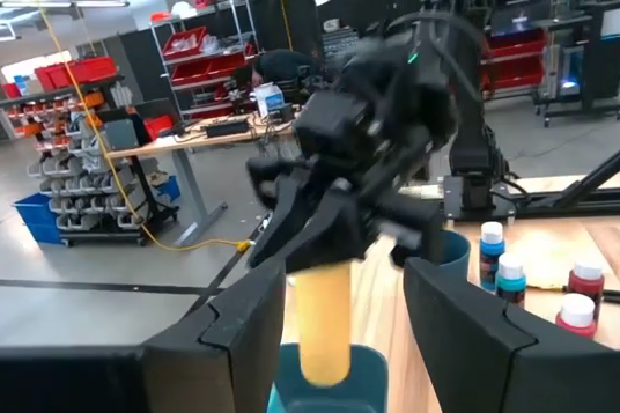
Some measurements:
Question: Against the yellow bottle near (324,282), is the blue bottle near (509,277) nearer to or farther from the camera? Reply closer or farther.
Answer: farther

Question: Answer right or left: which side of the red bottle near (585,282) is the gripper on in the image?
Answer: left

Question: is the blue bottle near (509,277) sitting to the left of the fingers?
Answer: no

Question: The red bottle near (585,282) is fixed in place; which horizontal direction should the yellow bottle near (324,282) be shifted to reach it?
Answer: right

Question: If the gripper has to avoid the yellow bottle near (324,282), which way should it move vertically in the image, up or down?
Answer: up

